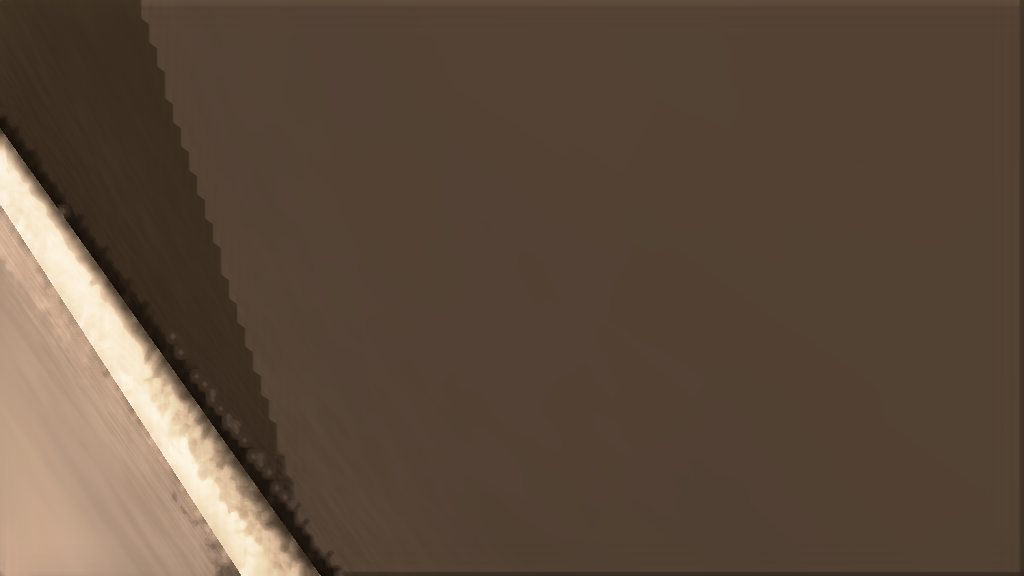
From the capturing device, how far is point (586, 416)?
16.5cm

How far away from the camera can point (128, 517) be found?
188 mm

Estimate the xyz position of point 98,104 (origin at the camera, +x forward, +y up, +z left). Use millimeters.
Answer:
(467, 134, 302)

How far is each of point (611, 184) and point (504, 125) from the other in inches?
1.12

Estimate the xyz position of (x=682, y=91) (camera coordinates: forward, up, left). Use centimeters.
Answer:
(9.6, 3.0, -2.6)

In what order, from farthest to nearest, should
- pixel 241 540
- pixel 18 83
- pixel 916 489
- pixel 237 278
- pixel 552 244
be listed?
pixel 241 540 > pixel 18 83 > pixel 237 278 > pixel 552 244 > pixel 916 489

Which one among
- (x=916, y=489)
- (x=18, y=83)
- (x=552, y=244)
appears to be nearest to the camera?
(x=916, y=489)

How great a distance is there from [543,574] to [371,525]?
27.3cm

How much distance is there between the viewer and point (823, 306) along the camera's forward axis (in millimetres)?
97

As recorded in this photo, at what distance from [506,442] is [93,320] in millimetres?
1518

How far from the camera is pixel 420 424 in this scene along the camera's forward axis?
0.272m

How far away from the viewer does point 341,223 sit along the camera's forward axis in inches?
8.90

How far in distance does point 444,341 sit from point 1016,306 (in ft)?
0.516

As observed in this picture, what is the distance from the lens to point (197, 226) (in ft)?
1.371

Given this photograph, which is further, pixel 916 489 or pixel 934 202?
pixel 916 489

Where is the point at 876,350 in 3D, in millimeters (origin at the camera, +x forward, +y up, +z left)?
(94, -9, -53)

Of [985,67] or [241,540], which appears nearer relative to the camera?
[985,67]

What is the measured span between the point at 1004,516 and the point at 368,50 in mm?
154

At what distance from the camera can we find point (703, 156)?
0.326ft

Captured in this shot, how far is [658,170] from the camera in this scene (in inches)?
4.22

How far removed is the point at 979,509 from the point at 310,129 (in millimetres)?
193

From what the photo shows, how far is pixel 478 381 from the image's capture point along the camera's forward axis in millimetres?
205

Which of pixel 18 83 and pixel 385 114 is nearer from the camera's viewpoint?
pixel 385 114
